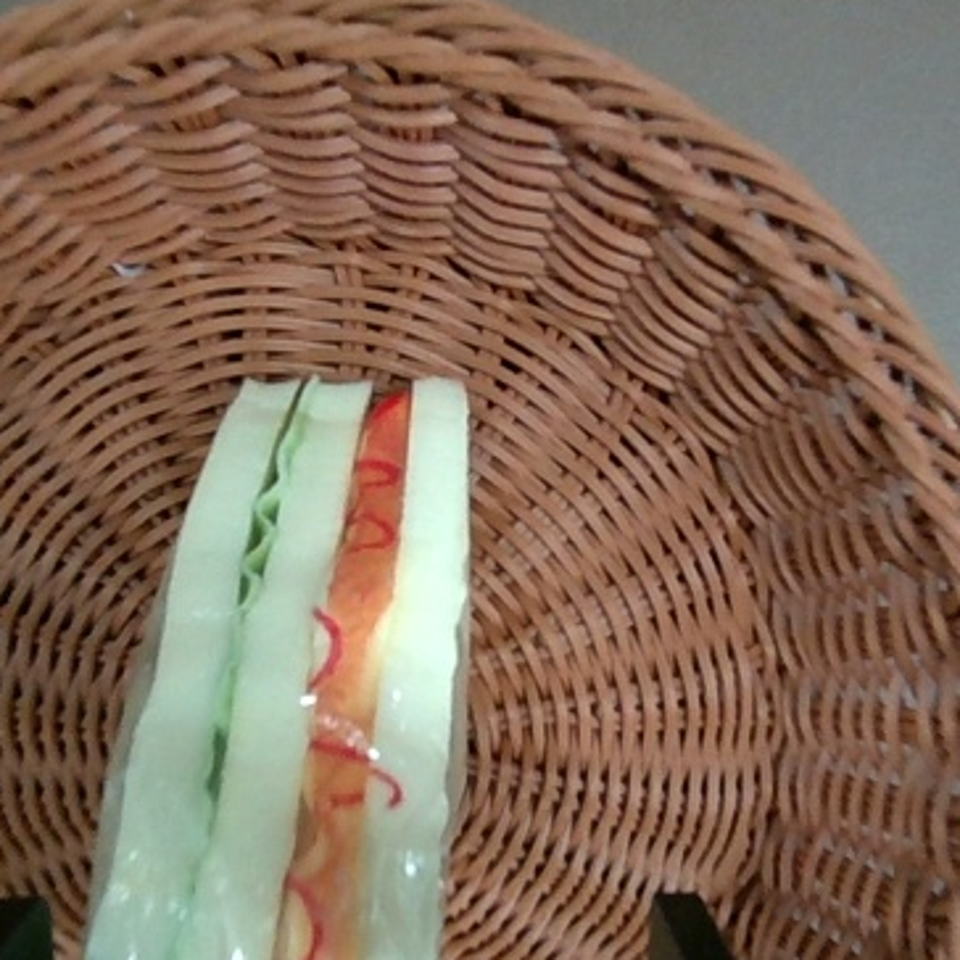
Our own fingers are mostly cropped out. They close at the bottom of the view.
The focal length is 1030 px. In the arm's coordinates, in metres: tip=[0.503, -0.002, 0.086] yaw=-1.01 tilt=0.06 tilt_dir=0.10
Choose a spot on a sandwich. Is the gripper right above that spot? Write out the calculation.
Sandwich: at (299, 810)
Spot straight below the gripper: (414, 913)
Offset right in the picture ≈ -0.016 m
Offset up in the picture ≈ 0.022 m
Picture right, in the arm's axes = (cos(yaw), sin(yaw)) = (cos(-1.01), sin(-1.01)) = (0.532, -0.847)
Picture up, in the arm's axes = (-sin(yaw), cos(yaw)) = (0.847, 0.532)
Move = offset right × picture right + offset up × picture up = -0.016 × (0.532, -0.847) + 0.022 × (0.847, 0.532) = (0.010, 0.025) m
Goal = tip + move = (0.503, -0.002) + (0.010, 0.025) = (0.513, 0.023) m
Distance to move = √(0.010² + 0.025²) = 0.027 m
Lined up (within 0.02 m)? 0.027 ≥ 0.02, so no
